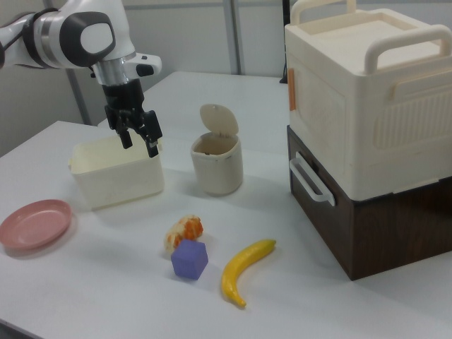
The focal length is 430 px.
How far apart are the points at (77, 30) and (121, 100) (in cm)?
17.6
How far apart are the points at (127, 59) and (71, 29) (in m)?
0.135
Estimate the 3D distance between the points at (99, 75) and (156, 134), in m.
0.157
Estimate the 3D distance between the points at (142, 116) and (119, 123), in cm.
8.7
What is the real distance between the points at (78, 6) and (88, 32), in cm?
5.2
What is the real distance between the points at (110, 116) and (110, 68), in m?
0.154
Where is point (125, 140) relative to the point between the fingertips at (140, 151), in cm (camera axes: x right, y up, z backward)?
-3.8, 2.6, -1.5
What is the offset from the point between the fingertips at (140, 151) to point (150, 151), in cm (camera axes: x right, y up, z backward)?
2.9, -0.2, 4.4
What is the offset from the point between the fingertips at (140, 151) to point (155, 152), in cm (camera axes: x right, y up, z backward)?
3.9, -0.3, 4.0
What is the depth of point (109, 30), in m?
0.750
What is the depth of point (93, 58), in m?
0.735
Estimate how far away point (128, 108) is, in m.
0.855
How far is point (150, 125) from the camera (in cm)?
85.7
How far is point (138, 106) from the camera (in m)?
0.865
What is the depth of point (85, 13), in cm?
72.1
